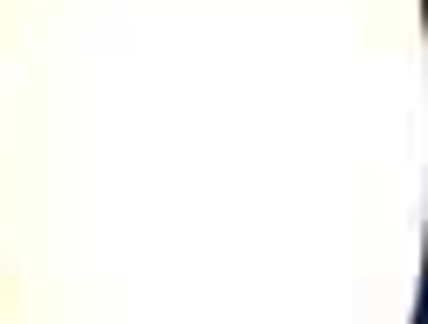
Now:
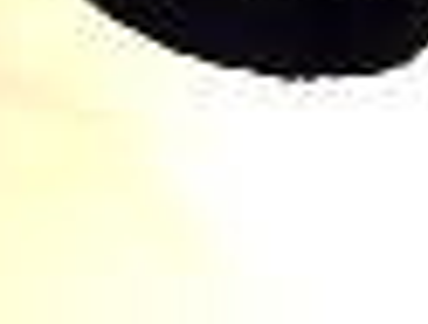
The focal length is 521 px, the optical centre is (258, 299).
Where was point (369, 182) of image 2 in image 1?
[263, 287]
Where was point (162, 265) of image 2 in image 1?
out of view
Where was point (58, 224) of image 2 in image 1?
out of view
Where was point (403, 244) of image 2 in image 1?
out of view
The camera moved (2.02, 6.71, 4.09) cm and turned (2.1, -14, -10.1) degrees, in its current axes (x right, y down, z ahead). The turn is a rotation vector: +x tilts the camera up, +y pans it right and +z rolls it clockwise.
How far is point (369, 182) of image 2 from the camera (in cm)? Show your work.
Match in image 1: (263, 287)
Lens distortion: small
Without the rotation = (263, 287) rotated by (-2.1, 14, 10.1) degrees = (393, 319)
Shift in y = 319 - 182 = 137 px
Pixels from centre = 319 - 299 = 20 px
Depth = (focal length * move down - pixels from centre * move ahead) / shift = (521 * 6.71 - 20 * 4.09) / 137 = (3495.91 - 81.8) / 137 = 3414.11 / 137 = 24.9 cm
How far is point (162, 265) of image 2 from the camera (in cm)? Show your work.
Match in image 1: out of view, so can't triangulate
Depth by eye ~ 20.4 cm
